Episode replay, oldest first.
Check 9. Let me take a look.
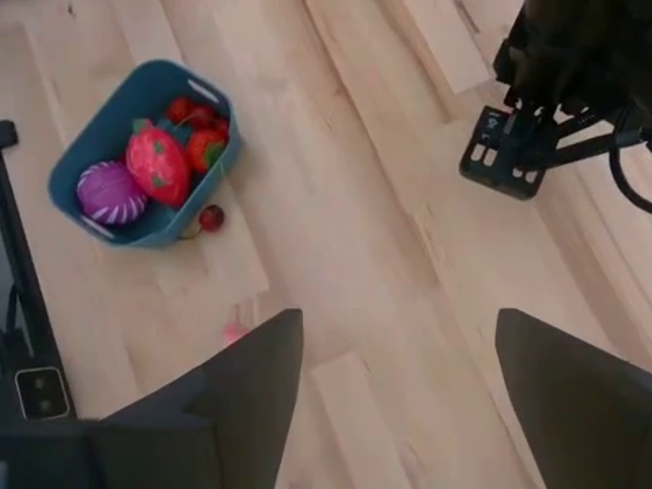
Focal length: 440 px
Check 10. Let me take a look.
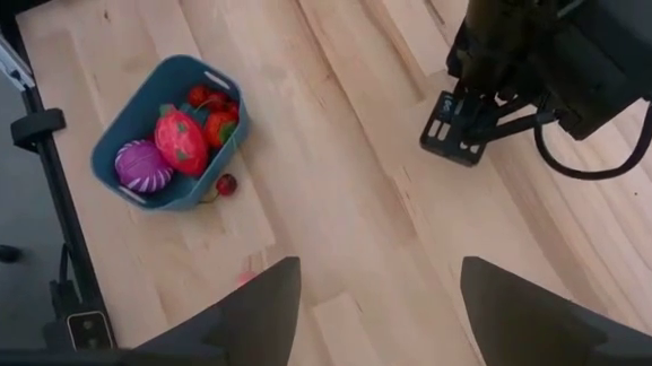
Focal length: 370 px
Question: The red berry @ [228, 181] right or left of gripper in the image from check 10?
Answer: Left

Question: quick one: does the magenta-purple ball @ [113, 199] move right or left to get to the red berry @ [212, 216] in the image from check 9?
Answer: Right

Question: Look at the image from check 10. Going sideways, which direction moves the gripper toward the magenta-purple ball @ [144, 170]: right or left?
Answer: Left

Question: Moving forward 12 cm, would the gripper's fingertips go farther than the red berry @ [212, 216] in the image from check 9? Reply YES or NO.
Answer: NO

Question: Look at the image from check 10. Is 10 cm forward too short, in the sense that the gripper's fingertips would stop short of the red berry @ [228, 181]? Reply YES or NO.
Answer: YES

